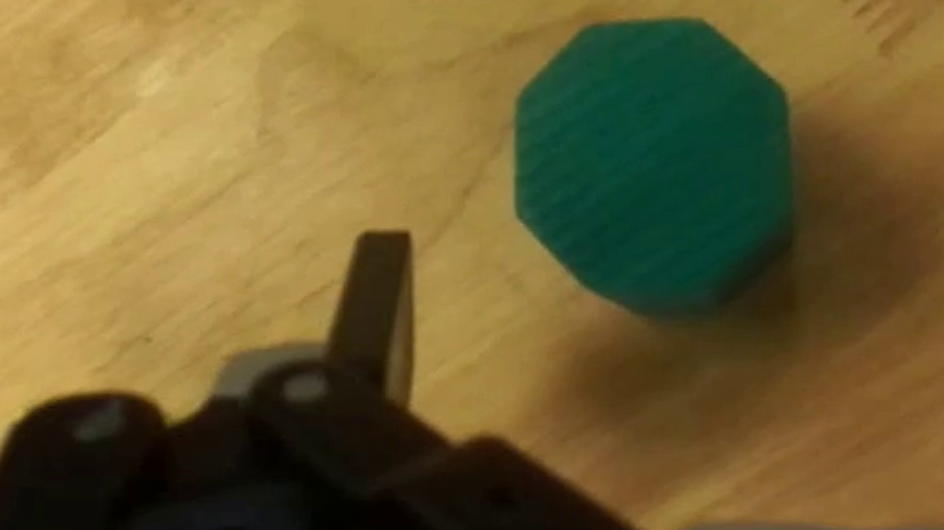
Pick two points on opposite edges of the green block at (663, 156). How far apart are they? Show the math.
Actual size: about 4.0 cm
Edges: (562, 264), (754, 61)
Size in pixels = sqrt((754 - 562)^2 + (264 - 61)^2) = 279 px
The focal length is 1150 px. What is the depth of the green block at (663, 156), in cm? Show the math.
Depth = focal length * actual size / size in pixels = 1150 * 4.0 / 279 = 16.5 cm
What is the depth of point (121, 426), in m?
0.11
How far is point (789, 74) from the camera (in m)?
0.19
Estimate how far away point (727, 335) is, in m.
0.18
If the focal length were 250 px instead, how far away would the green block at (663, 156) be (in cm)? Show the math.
Depth = focal length * actual size / size in pixels = 250 * 4.0 / 279 = 3.6 cm
